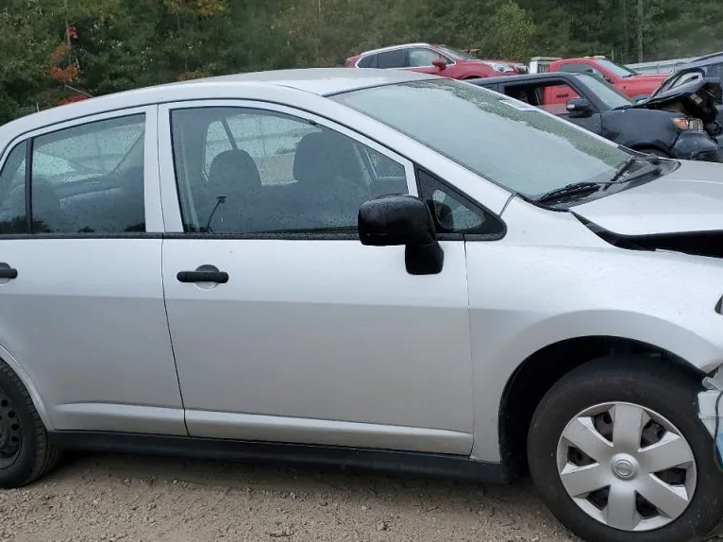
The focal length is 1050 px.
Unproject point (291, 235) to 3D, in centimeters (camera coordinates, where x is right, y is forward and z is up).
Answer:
(-26, 393, 13)

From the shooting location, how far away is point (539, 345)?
11.4 feet

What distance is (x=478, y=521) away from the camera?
393 centimetres

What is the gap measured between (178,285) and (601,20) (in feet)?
155

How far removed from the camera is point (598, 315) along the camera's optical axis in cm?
334

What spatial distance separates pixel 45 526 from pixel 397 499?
151cm

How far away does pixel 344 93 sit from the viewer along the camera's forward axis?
411cm

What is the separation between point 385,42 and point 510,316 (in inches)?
1618

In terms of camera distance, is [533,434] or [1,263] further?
[1,263]

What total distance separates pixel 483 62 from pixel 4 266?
804 inches

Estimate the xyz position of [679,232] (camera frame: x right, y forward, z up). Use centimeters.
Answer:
(103, 339, 12)

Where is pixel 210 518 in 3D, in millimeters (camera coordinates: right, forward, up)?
(-617, 4264, -1016)

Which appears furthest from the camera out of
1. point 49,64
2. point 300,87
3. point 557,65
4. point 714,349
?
point 49,64

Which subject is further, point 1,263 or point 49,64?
point 49,64

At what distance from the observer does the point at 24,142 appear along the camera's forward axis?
471 centimetres

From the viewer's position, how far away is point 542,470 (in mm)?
3562

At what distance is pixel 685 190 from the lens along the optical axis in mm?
3868

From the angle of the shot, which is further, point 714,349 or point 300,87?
point 300,87

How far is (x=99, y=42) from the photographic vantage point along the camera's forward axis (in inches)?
1639

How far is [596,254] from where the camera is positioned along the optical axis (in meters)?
3.43

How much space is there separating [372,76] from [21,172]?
1.62m

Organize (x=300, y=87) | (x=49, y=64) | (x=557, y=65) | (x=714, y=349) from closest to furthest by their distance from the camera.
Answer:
(x=714, y=349) < (x=300, y=87) < (x=557, y=65) < (x=49, y=64)

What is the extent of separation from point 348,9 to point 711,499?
4167 cm
